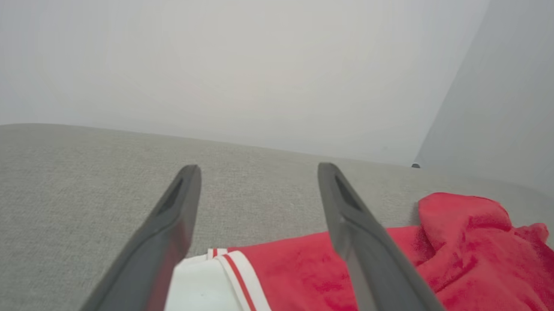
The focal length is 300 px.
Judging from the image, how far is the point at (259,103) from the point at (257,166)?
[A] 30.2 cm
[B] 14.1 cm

A

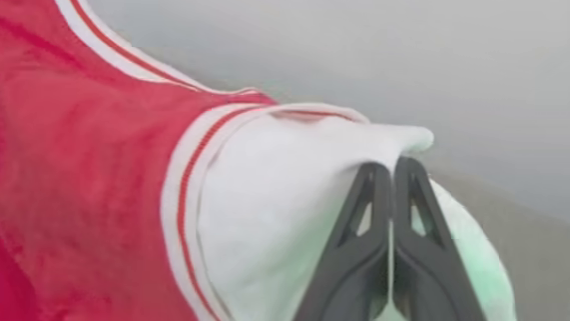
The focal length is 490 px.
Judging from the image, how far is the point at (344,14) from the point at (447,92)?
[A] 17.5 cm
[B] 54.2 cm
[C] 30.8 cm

A

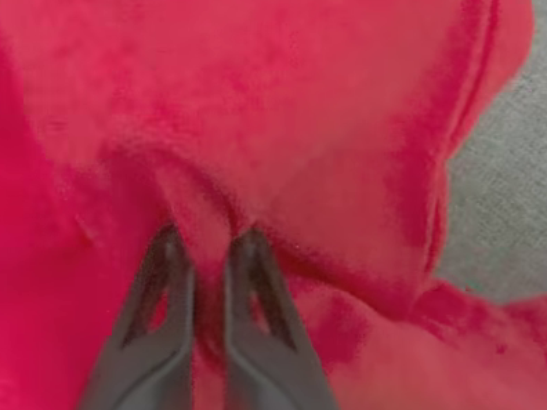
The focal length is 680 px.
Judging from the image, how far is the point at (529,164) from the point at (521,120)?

1.2 cm.

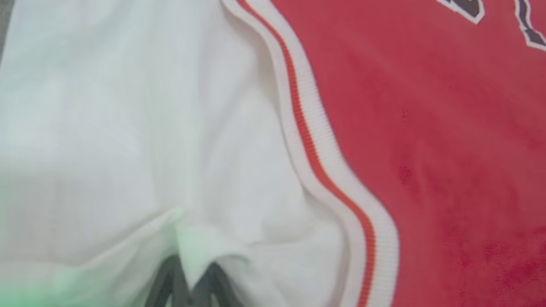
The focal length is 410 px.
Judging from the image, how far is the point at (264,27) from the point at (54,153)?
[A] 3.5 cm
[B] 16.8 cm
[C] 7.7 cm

C

